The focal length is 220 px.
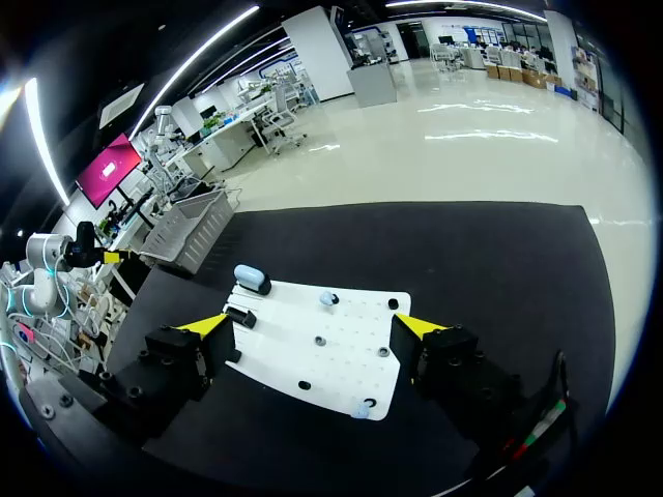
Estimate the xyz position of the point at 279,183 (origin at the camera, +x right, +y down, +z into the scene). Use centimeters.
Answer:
(-45.7, -66.3, 240.8)

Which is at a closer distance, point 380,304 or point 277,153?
point 380,304

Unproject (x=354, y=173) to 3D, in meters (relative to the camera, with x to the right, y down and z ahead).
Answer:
(0.331, -0.644, 1.973)

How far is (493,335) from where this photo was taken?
17.6 cm

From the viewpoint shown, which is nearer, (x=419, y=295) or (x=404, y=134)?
(x=419, y=295)

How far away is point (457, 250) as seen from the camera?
0.883 feet

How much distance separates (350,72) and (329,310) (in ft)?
12.957

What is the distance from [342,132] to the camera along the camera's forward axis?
9.210 ft

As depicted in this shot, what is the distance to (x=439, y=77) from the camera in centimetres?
346.4

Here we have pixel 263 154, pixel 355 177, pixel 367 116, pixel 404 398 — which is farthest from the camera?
pixel 263 154

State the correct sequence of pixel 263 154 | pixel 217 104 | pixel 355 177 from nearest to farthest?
1. pixel 355 177
2. pixel 263 154
3. pixel 217 104

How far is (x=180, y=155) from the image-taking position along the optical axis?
129.40 inches

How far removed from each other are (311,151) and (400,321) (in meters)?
2.885

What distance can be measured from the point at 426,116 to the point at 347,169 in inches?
60.27

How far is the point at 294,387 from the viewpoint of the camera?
224mm

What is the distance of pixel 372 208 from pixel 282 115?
3.249 m

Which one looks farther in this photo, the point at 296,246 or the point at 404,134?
the point at 404,134

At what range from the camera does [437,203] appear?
33.9 cm

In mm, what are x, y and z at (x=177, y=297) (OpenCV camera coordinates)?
(-342, 135, 438)

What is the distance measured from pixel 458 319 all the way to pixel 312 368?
0.186m

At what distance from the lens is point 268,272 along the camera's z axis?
381 millimetres

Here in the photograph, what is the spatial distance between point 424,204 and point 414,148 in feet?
6.362

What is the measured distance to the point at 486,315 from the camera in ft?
0.643
